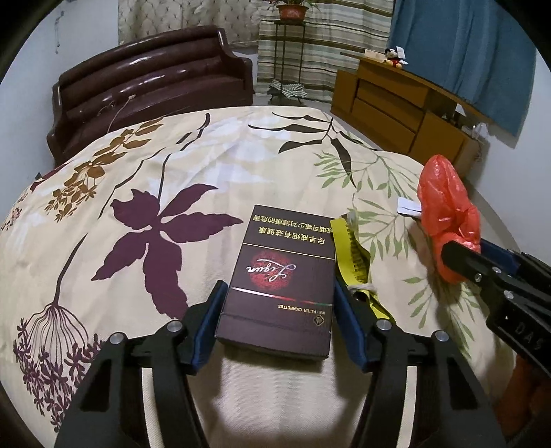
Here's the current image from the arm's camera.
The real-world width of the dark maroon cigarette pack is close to 5.3 cm.
